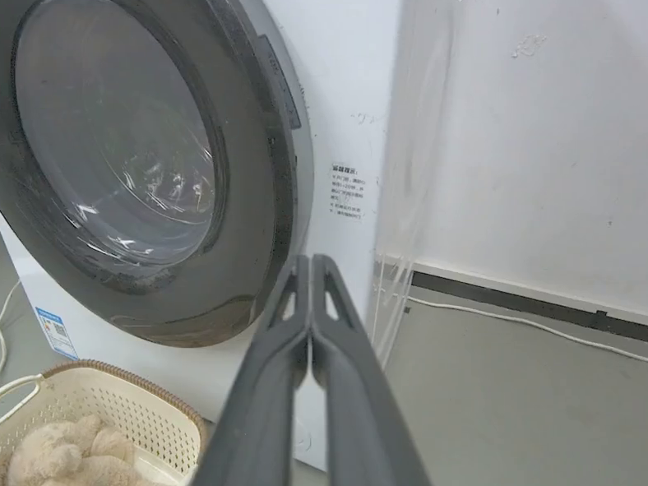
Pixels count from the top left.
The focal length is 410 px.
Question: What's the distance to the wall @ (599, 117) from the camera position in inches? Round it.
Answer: Looks like 28 inches.

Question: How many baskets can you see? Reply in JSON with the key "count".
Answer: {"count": 1}

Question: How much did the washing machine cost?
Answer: I can't tell its price from the photo.

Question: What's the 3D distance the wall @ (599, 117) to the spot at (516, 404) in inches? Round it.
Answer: ~20 inches

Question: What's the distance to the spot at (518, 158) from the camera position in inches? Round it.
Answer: 31 inches from the camera.

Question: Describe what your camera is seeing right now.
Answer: A white front-loading washing machine with a dark round door stands on a grey floor by a white wall, with a cream basket holding a fluffy beige item at the lower left and my gripper in front.

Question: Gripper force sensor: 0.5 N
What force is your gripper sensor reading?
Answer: 0.5 N

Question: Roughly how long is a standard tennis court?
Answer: A standard tennis court is about 23.77 metres long.

